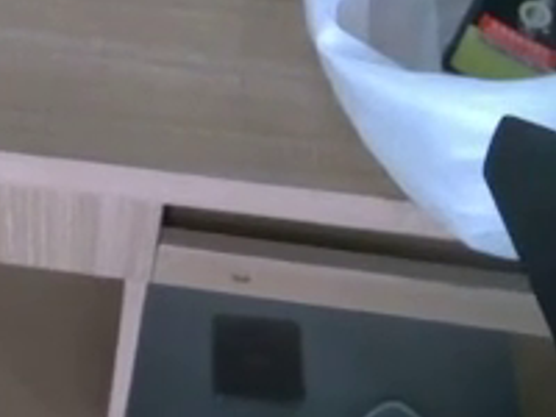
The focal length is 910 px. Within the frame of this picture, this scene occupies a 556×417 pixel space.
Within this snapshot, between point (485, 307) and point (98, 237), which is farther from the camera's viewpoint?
point (485, 307)

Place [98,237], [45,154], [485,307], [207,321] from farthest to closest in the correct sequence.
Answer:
[207,321]
[485,307]
[98,237]
[45,154]

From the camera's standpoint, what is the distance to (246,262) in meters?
0.582

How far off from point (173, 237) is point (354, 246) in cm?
11.5

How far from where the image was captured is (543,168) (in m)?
0.128

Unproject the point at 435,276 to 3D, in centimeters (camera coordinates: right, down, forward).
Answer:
(9.2, 4.2, 60.2)

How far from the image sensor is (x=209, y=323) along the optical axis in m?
1.215

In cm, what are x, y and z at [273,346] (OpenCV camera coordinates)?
(-1.0, 17.9, 121.7)

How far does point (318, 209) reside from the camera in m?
0.500

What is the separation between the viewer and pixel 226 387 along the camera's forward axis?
3.847 feet

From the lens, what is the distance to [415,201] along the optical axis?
0.481 meters

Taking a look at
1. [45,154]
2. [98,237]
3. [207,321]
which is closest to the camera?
[45,154]

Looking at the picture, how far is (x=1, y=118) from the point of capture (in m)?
0.467

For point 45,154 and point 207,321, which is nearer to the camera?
point 45,154

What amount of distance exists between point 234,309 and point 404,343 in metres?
0.221

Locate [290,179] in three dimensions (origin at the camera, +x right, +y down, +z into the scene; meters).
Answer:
(0.005, -0.014, 0.485)

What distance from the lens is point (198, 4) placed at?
54.5cm

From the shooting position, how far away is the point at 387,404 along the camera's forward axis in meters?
1.209

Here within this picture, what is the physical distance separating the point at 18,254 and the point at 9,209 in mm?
56

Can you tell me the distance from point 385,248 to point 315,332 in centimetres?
65.4

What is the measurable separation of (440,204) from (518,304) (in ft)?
0.626

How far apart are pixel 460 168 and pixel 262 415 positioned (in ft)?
2.579
